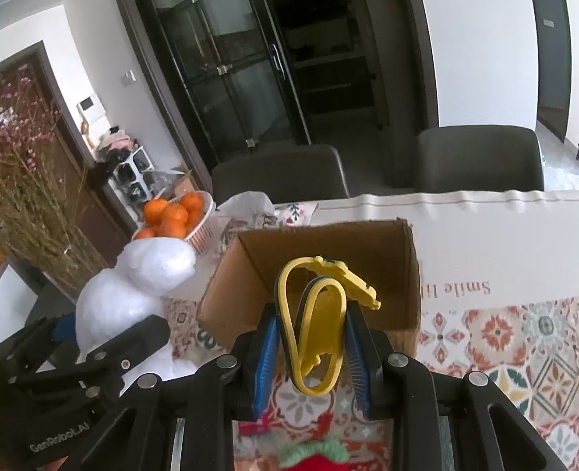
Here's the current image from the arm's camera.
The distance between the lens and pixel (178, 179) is 1727 millimetres.
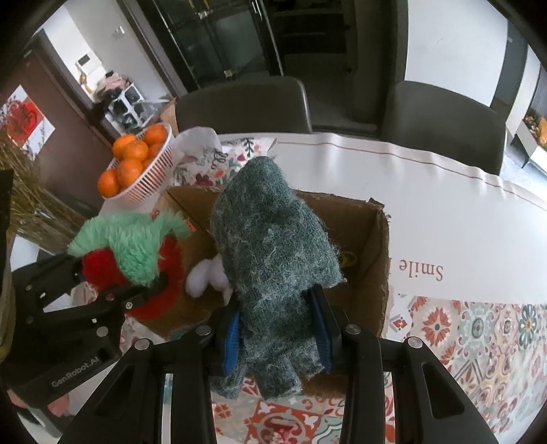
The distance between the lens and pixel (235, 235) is 105 millimetres.
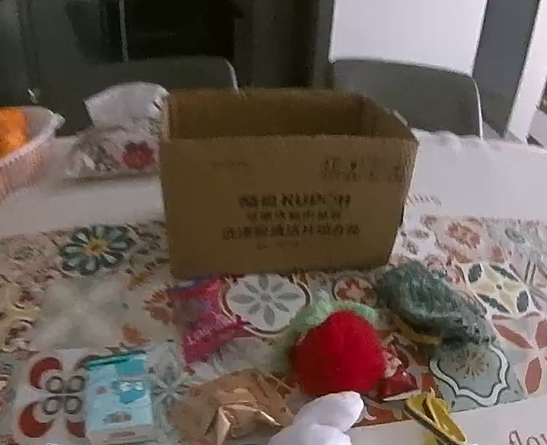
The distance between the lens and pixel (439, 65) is 1616 millimetres.
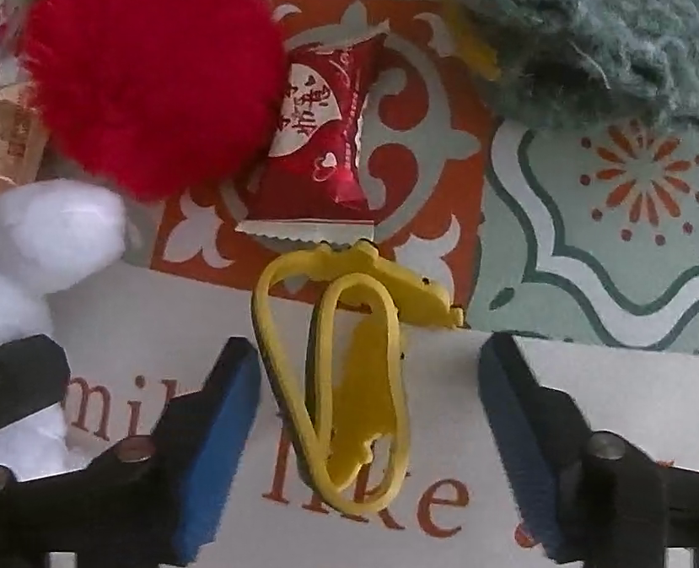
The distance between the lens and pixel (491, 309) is 130 millimetres.
